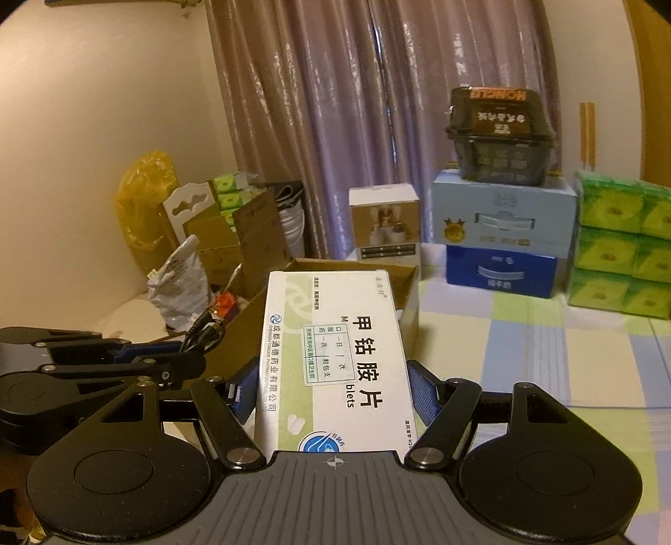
> Does the spot at pixel (140, 442) lie beyond 0.04m of the camera?
yes
> For this image, determine the depth of the spot at pixel (385, 306).
0.154m
> How far would I have to move to get from the spot at pixel (385, 306) to the spot at pixel (140, 442) in a straight line?
0.124m
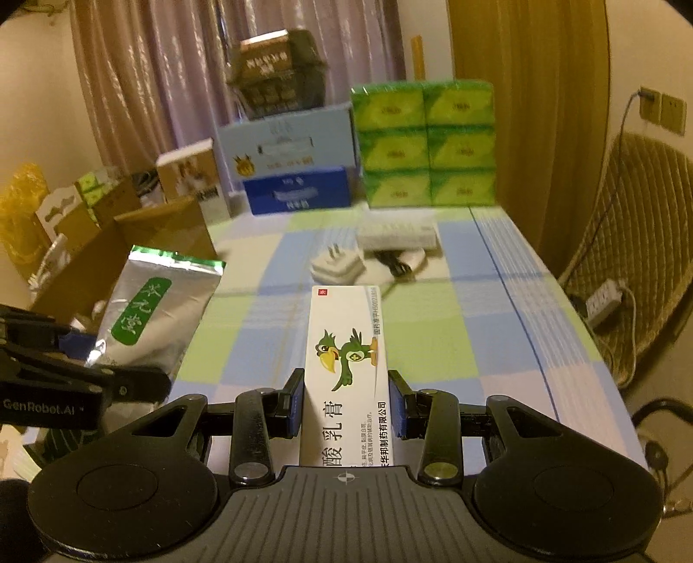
> Does the spot at pixel (447, 323) lie beyond 0.2m of the camera?
yes
> For this image, determine the depth of the spot at pixel (538, 134).
0.687m
> How far would I have to move to get from the spot at pixel (447, 323) to the spot at pixel (172, 314) in a straight line?
0.310m
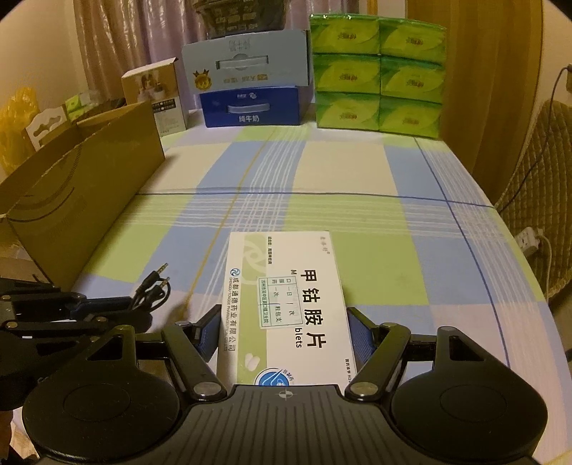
> Does the spot at pixel (320, 443) lie beyond 0.017m of the camera?
yes
> For this image, determine the depth of the spot at pixel (137, 171).
0.387m
> How far would I have to move to get from the spot at pixel (489, 231) to the spot at pixel (154, 141) in a straight line?
0.560m
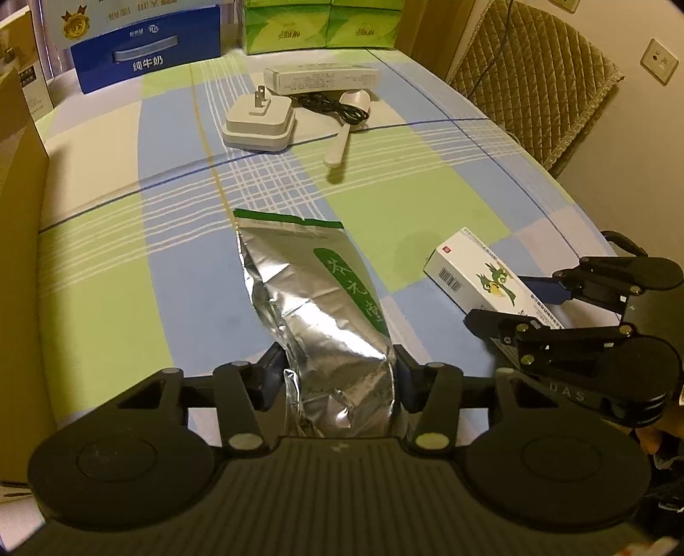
> Does the spot at pixel (245, 169) lie beyond 0.2m of the camera?
yes
> For this image, determine the depth of the spot at pixel (225, 97).
0.317m
> How far would I have to move to get from the spot at pixel (245, 169) to the spot at pixel (420, 72) in a straight line?
0.365m
